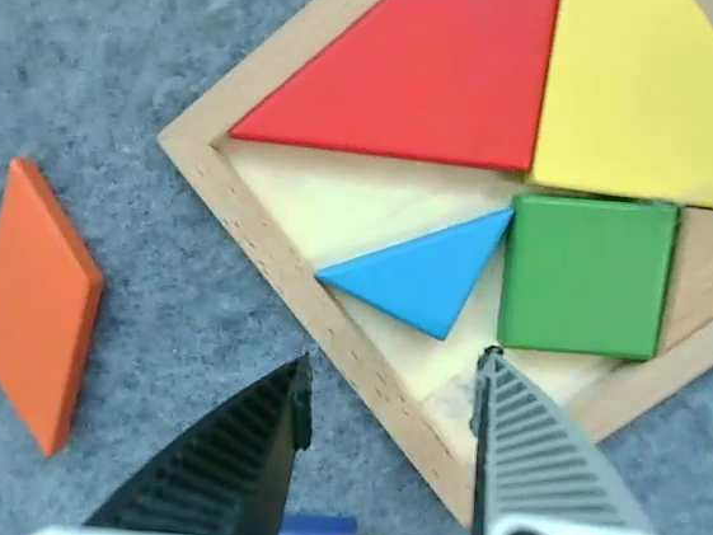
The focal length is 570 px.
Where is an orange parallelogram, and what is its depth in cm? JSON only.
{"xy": [40, 304], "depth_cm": 13.9}
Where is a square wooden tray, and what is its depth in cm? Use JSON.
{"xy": [272, 277], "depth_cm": 14.0}
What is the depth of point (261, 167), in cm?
13.6
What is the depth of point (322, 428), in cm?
14.9
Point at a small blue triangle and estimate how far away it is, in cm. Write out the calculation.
Pixel: (428, 277)
Opposite edges: (413, 239), (445, 337)
Span in pixels = √((445 − 413)² + (337 − 239)²) = 103 px
Actual span ≈ 2.4 cm
Depth = focal length × actual span ÷ span in pixels = 570 × 2.4 ÷ 103 = 13.3 cm
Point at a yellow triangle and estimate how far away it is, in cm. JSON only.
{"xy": [645, 88], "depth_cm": 12.1}
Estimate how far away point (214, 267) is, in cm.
14.4
